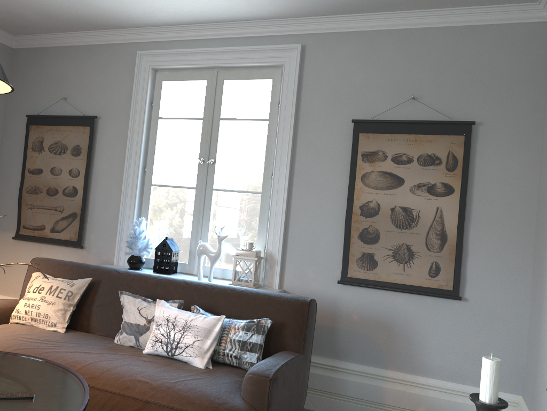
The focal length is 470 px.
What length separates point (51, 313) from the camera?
9.91 ft

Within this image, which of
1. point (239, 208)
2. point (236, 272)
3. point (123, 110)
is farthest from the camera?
point (123, 110)

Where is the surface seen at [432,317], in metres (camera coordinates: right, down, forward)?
(1.03, 0.74, 3.05)

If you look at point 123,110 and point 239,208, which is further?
point 123,110

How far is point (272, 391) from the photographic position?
2.22 metres

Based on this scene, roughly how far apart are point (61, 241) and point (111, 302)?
4.10 ft

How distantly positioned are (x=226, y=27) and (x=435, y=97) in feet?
5.47

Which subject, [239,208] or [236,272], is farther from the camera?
[239,208]

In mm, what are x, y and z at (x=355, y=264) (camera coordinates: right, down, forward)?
(557, 419, 3220)

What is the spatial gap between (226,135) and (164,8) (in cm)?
102

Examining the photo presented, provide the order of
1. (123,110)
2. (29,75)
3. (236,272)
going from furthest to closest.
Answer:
(29,75), (123,110), (236,272)

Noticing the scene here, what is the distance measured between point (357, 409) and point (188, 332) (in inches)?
52.1

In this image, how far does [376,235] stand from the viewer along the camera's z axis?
3.17 meters

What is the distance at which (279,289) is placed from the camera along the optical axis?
3398 mm

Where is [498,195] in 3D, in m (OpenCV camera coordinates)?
(1.41, -0.05, 2.97)

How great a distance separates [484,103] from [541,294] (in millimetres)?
1233

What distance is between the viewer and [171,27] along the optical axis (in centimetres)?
382

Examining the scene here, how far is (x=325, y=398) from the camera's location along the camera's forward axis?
3208 mm

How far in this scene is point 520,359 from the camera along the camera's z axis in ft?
9.40

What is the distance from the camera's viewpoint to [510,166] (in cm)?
296

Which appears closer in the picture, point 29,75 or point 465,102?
point 465,102

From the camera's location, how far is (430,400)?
2.98m

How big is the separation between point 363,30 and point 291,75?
589mm
